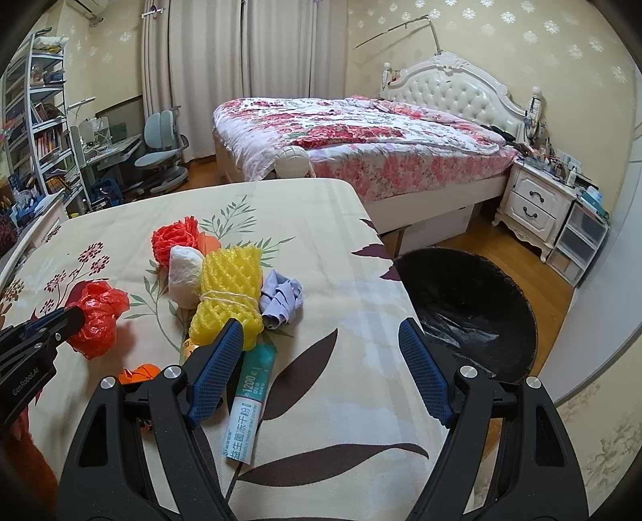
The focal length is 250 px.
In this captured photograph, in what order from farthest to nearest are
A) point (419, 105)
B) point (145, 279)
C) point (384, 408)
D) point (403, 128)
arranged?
point (419, 105) > point (403, 128) > point (145, 279) > point (384, 408)

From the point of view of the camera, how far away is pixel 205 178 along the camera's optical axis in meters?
2.172

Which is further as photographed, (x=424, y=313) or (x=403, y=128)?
(x=403, y=128)

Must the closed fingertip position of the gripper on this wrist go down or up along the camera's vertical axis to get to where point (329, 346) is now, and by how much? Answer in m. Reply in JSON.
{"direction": "down", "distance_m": 0.033}

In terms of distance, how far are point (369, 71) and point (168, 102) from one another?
248.2 centimetres

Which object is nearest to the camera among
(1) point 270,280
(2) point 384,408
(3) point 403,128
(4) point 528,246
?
(2) point 384,408

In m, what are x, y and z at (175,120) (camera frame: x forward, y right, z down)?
(1.885, -1.476, -1.392)

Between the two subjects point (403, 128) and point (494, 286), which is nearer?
point (494, 286)

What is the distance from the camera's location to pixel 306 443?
127 millimetres

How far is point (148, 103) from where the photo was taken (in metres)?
1.738

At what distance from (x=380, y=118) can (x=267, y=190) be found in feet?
3.523

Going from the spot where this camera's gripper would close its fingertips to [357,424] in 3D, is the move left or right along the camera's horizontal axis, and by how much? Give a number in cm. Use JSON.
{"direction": "right", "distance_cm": 2.3}

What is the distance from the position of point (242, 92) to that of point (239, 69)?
0.946ft

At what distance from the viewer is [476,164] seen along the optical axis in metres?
1.053

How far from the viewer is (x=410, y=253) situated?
38.5 centimetres

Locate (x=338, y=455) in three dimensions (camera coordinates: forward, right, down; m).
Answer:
(0.122, 0.011, 0.126)

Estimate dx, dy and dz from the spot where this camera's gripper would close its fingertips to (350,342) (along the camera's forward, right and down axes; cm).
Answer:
(6.3, 2.2, 3.1)

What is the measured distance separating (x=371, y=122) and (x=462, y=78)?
1.589 meters

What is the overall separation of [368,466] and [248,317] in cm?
12.6

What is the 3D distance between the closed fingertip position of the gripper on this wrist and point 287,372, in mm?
67

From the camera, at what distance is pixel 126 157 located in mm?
1447

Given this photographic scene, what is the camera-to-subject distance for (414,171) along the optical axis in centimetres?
87.1

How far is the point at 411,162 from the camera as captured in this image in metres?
0.831

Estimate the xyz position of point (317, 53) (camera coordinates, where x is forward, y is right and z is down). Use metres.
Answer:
(2.289, -0.053, -2.552)

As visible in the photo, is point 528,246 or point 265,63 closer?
point 528,246

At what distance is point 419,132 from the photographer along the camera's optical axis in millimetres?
931

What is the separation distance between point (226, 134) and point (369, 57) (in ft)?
8.738
